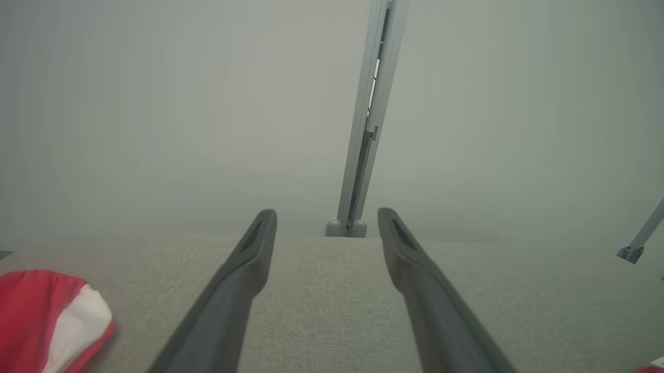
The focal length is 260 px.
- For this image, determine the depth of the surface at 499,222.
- Roughly 75.9 cm from the viewpoint.
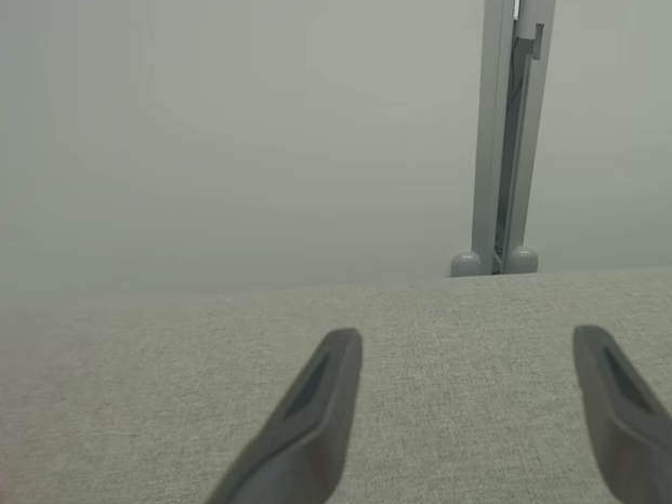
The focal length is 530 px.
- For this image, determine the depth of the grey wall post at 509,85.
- Roughly 57.2 cm from the viewpoint.
